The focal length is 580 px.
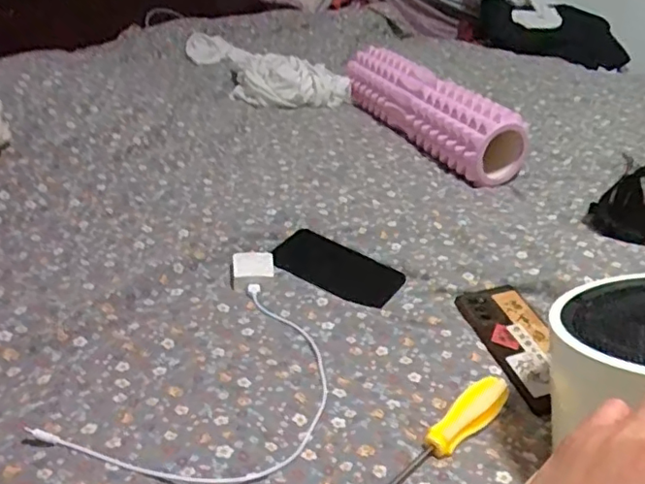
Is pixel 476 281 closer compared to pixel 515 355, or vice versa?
pixel 515 355

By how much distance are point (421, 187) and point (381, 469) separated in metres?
0.520

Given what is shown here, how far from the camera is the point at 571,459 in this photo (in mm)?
267

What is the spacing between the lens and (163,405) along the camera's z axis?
19.78 inches

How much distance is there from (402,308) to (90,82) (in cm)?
65.9

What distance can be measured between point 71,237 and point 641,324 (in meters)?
0.657

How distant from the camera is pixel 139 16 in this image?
4.860 ft

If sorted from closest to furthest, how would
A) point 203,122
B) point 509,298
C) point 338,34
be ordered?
point 509,298 < point 203,122 < point 338,34

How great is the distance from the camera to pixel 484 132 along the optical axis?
0.870 metres

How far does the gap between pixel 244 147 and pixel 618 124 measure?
0.726 m

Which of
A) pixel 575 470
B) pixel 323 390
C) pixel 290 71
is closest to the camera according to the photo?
pixel 575 470

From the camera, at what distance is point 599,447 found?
0.865ft

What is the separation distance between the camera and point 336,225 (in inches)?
30.25

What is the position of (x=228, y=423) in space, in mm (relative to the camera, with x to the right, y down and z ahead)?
(-77, 150, 489)

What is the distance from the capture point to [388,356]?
0.569 metres

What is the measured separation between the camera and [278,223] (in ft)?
2.518

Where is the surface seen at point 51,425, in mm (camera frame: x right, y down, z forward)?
(-217, 148, 488)

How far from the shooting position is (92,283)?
689 millimetres

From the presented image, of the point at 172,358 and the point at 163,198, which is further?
the point at 163,198

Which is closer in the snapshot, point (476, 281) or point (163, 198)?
point (476, 281)

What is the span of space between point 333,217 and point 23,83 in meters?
0.505

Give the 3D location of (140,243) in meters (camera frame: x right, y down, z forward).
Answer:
(-0.227, 0.002, 0.749)

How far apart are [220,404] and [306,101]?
0.754 metres
